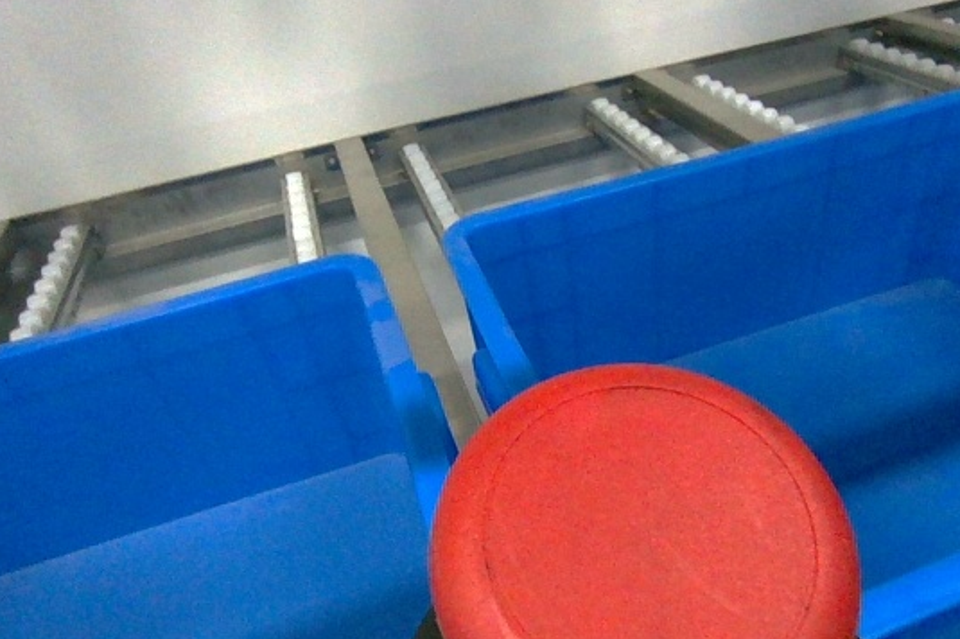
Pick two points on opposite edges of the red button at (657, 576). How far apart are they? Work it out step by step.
Physical size ≈ 3.8 cm
Edges: (431, 576), (860, 576)
Apparent size = 860 − 431 = 429 px
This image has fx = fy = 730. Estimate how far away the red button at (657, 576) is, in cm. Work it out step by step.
Depth = focal length × physical size ÷ apparent size = 730 × 3.8 ÷ 429 = 6.5 cm
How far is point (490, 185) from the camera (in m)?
1.070
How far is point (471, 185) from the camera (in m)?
1.057
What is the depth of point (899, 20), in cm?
113.4
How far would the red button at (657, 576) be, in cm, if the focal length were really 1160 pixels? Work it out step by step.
Depth = focal length × physical size ÷ apparent size = 1160 × 3.8 ÷ 429 = 10.3 cm
